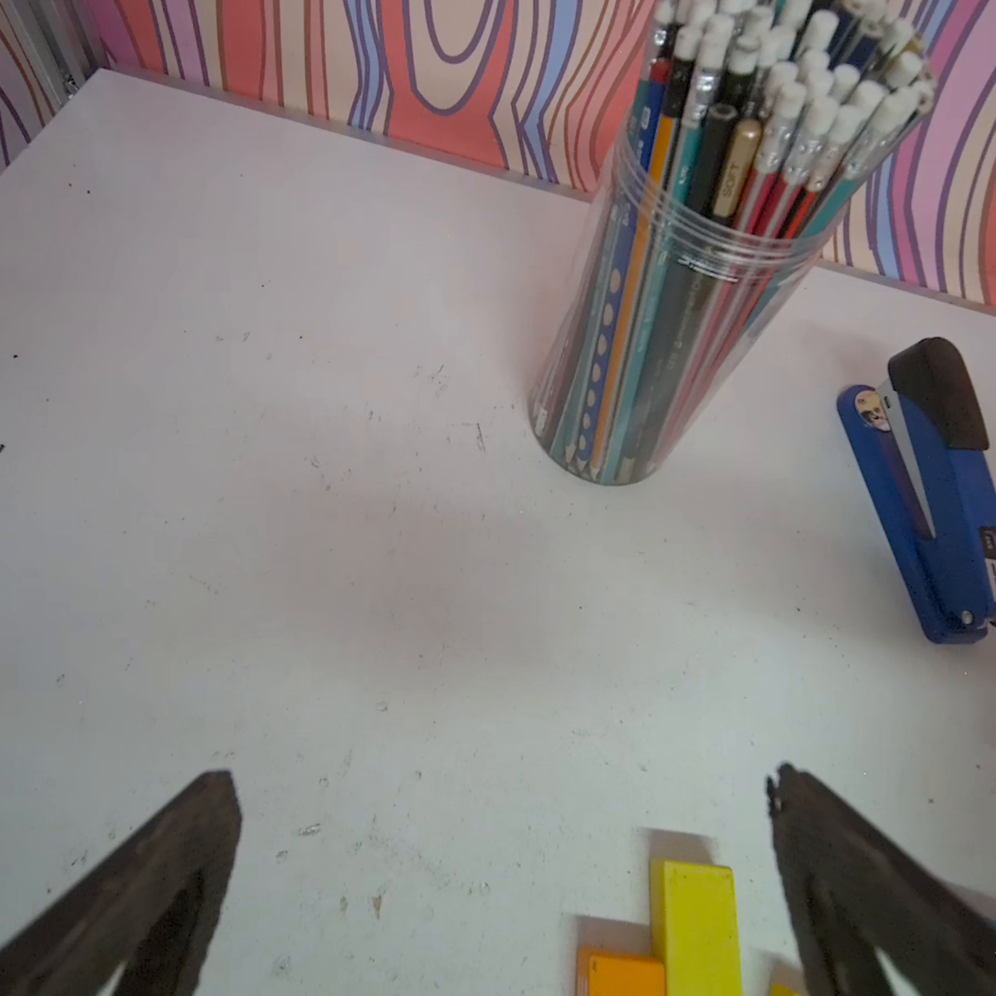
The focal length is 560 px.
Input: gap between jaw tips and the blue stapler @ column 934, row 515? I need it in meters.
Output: Approx. 0.301m.
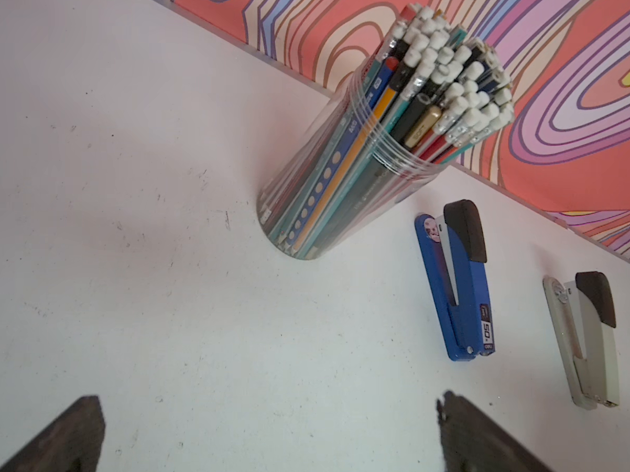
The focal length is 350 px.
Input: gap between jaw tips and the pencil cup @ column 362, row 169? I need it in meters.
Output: Approx. 0.159m.
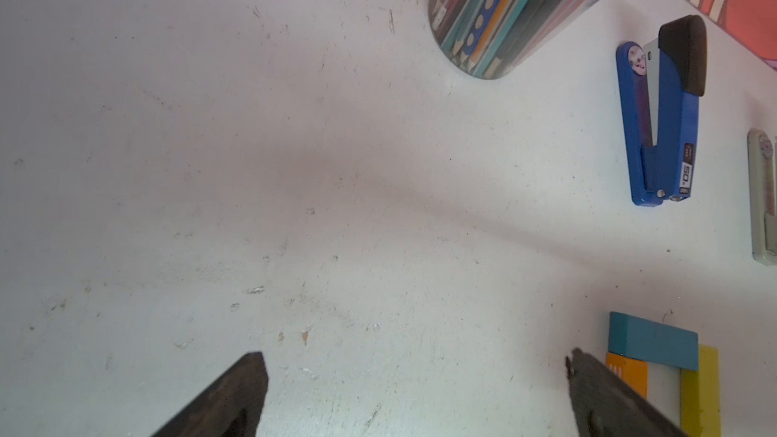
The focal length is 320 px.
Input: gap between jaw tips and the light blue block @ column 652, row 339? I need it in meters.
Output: Approx. 0.246m.
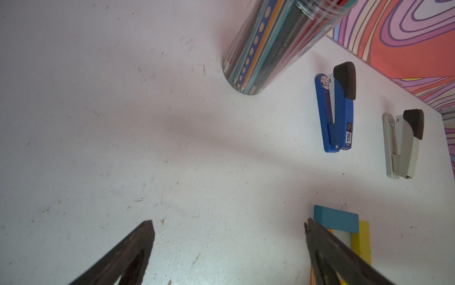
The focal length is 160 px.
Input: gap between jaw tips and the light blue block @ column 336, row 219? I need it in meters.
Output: Approx. 0.244m.
